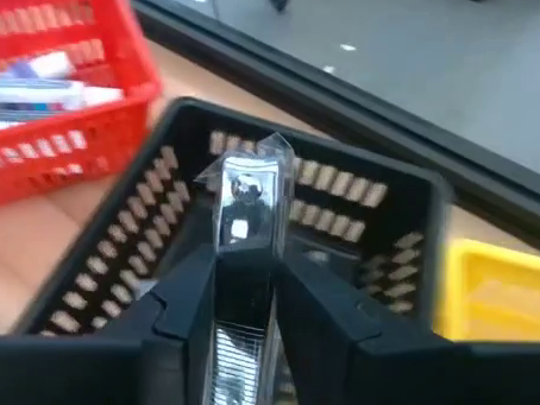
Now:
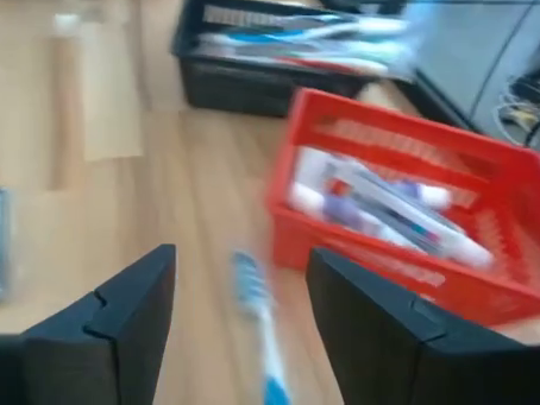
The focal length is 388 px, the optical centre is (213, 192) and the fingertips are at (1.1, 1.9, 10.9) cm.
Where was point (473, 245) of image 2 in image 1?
[97, 89]
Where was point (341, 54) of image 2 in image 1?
out of view
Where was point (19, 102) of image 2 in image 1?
out of view
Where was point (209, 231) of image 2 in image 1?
out of view
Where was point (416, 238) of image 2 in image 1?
[39, 116]
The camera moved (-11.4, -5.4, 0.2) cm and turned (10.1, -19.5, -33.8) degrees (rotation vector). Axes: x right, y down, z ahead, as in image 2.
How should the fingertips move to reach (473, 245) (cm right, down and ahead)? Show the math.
In image 1: (97, 89)
Lens distortion: small
Corrected for the turn = (97, 89) rotated by (-10.1, 19.5, 33.8) degrees = (280, 151)
Disparity in x = 280 − 473 = -193 px
Pixels from centre = 280 − 213 = 67 px
Depth = (focal length × move right − pixels from centre × move ahead) ÷ disparity = (388 × (-11.4) − 67 × 0.2) ÷ (-193) = (-4423.2 − 13.4) ÷ (-193) = -4436.6 ÷ (-193) = 23.0 cm
Right of the camera ≈ 15.7 cm
Down from the camera ≈ 3.2 cm
From the fingertips = (right, down, depth) − fingertips = (15.7, 3.2, 23.0) − (1.1, 1.9, 10.9) = (14.6, 1.3, 12.1) cm
Is that point where the fingertips would close? no
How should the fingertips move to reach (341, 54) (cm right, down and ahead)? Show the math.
In image 1: out of view, so can't triangulate
Depth by eye ≈ 27.2 cm
Right of the camera ≈ 9.1 cm
Down from the camera ≈ -9.8 cm
From the fingertips = (right, down, depth) − fingertips = (9.1, -9.8, 27.2) − (1.1, 1.9, 10.9) = (8.0, -11.7, 16.3) cm
Is that point where the fingertips would close? no
